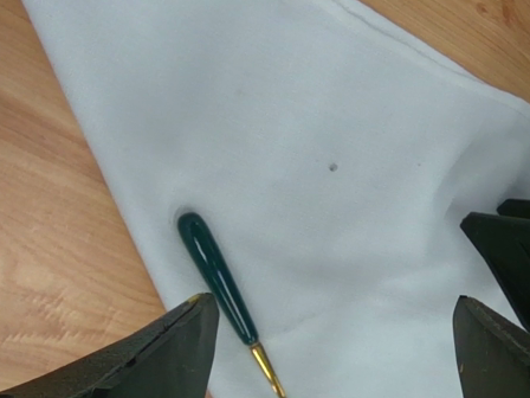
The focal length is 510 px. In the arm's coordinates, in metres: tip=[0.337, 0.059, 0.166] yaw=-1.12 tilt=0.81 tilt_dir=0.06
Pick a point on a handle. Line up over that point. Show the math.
Handle: pixel (199, 241)
Spot straight below the gripper: (235, 237)
Gap right in the picture ≈ -0.022 m
Gap up in the picture ≈ 0.000 m
Picture right, in the arm's axes = (cos(yaw), sin(yaw)) = (cos(-1.12), sin(-1.12)) = (0.436, -0.900)
Picture up, in the arm's axes = (-sin(yaw), cos(yaw)) = (0.900, 0.436)
Move = gap right × picture right + gap up × picture up = -0.022 × (0.436, -0.900) + 0.000 × (0.900, 0.436) = (-0.010, 0.020) m
New position = tip + move = (0.337, 0.059) + (-0.010, 0.020) = (0.327, 0.079) m
Length of the move = √((-0.010)² + 0.020²) = 0.022 m
Lined up before moving (within 0.02 m)? 0.022 ≥ 0.02, so no
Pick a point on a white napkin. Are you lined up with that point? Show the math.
White napkin: pixel (276, 116)
Spot straight below the gripper: (235, 237)
Gap right in the picture ≈ 0.024 m
Gap up in the picture ≈ 0.070 m
Picture right, in the arm's axes = (cos(yaw), sin(yaw)) = (cos(-1.12), sin(-1.12)) = (0.436, -0.900)
Picture up, in the arm's axes = (-sin(yaw), cos(yaw)) = (0.900, 0.436)
Move = gap right × picture right + gap up × picture up = 0.024 × (0.436, -0.900) + 0.070 × (0.900, 0.436) = (0.073, 0.009) m
New position = tip + move = (0.337, 0.059) + (0.073, 0.009) = (0.410, 0.068) m
Length of the move = √(0.073² + 0.009²) = 0.074 m
Lined up (within 0.02 m)? 0.074 ≥ 0.02, so no
